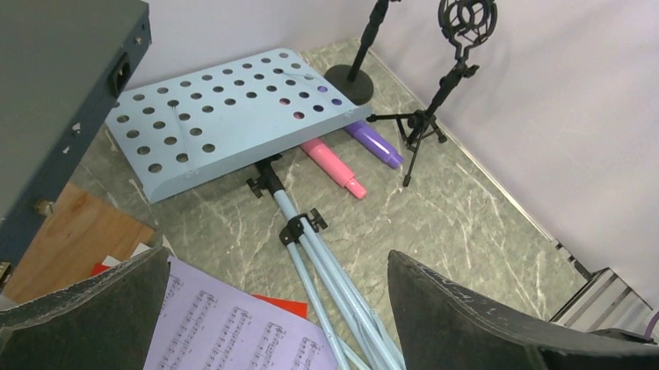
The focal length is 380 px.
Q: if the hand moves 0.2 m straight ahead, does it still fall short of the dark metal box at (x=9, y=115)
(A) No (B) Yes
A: A
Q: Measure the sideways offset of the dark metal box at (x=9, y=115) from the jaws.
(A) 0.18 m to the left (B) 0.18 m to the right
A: A
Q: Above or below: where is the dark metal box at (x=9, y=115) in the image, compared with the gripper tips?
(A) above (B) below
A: A
